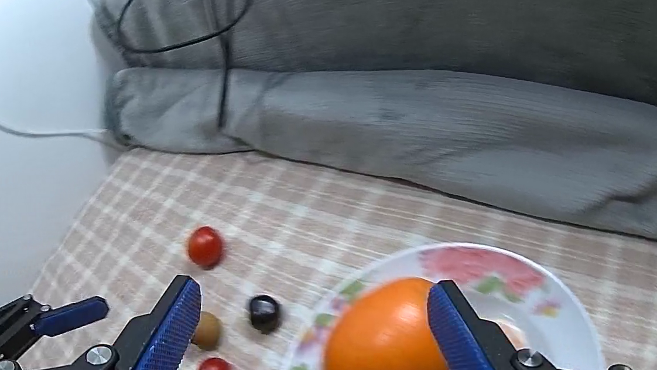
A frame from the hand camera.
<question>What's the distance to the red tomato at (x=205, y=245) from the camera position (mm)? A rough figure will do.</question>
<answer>280</answer>
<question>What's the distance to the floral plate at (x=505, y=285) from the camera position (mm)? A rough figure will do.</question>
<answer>181</answer>
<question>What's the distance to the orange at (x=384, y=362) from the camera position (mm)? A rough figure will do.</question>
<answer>144</answer>
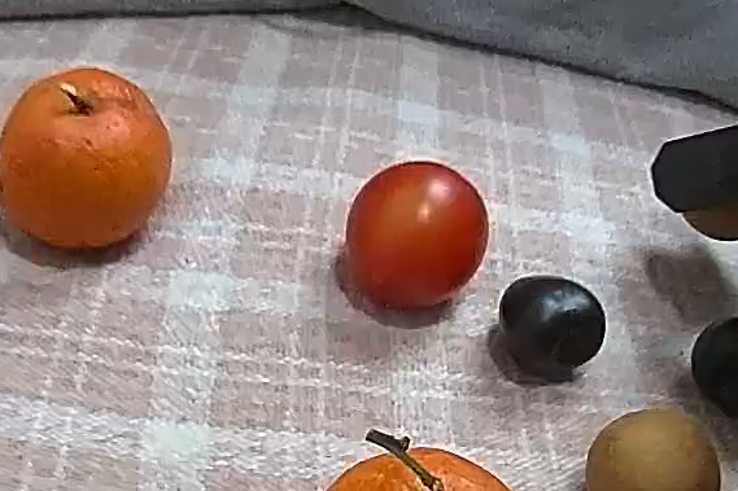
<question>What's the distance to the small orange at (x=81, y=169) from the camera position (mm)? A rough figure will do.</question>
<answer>148</answer>
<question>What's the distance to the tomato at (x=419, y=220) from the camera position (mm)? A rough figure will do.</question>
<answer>165</answer>
